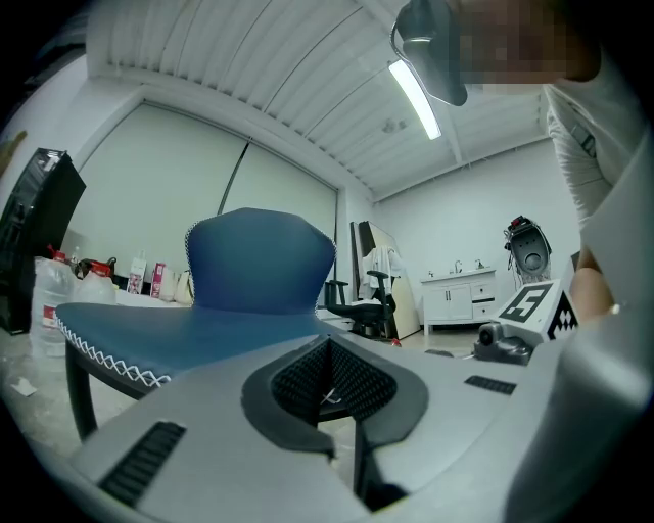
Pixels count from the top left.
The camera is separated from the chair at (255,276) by 42 cm.
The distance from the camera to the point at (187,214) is 118 cm.
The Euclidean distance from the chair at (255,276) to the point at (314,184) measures 248 cm.
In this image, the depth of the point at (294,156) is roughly 213 cm.
